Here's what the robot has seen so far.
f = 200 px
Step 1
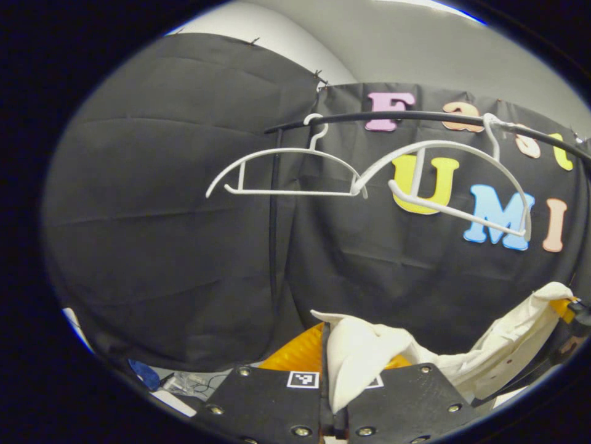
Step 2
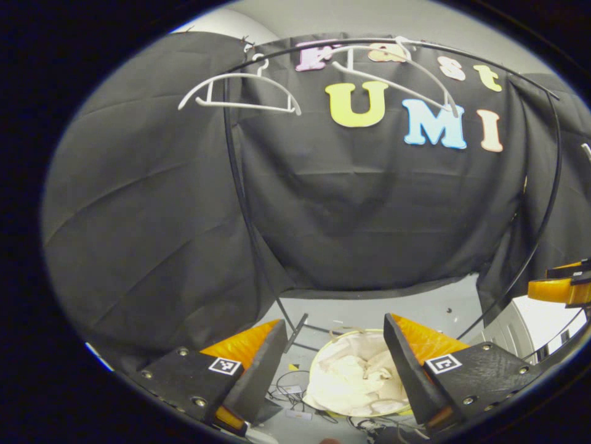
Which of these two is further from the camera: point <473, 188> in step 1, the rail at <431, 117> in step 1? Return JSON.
{"value": "point <473, 188> in step 1"}
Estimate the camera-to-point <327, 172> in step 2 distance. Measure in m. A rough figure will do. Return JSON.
{"value_m": 0.91}
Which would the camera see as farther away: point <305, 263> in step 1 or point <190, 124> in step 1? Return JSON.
{"value": "point <305, 263> in step 1"}
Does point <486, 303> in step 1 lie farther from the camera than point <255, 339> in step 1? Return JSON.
{"value": false}
